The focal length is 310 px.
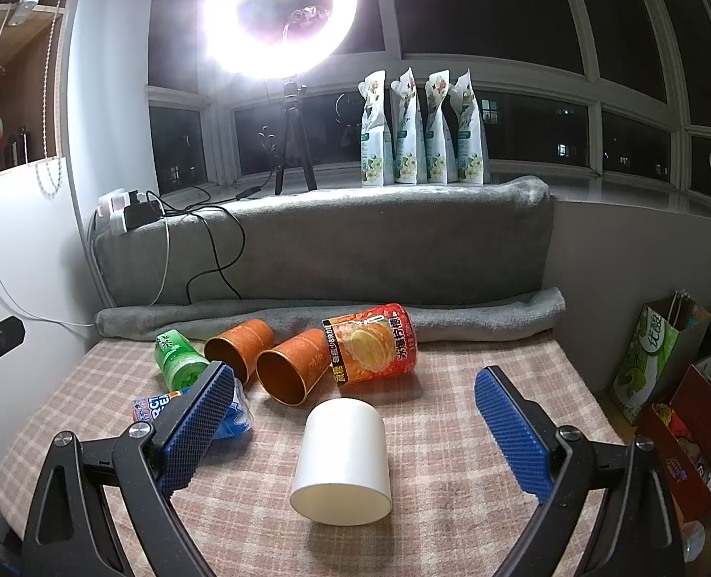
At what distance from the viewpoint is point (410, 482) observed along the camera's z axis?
0.229 metres

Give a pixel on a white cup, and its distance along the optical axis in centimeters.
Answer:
[342,460], 18.7 centimeters

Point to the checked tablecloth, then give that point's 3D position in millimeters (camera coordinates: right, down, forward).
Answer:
(456, 405), at (110, 128, 307)

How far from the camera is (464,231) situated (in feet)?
1.319

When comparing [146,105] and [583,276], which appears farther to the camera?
[146,105]

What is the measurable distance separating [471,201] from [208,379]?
1.268 feet

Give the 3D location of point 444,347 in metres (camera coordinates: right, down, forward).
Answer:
(0.121, 0.080, 0.403)

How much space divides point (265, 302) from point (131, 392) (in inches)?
10.12

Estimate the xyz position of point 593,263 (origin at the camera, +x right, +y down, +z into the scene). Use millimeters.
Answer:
(394, -38, 398)

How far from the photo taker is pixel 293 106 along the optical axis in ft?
1.463

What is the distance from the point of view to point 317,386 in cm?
36.0

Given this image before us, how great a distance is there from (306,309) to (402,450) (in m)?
0.242

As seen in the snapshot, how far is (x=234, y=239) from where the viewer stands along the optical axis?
0.433 metres

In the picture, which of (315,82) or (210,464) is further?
(315,82)

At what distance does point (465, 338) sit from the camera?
392 mm

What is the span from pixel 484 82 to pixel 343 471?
1257 millimetres

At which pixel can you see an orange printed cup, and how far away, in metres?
[373,350], 0.322 metres

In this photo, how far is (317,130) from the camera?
1.085 metres

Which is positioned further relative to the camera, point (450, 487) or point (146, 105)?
point (146, 105)

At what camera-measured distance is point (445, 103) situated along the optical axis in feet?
1.596

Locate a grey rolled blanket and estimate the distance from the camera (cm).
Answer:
(476,318), 38.4 cm
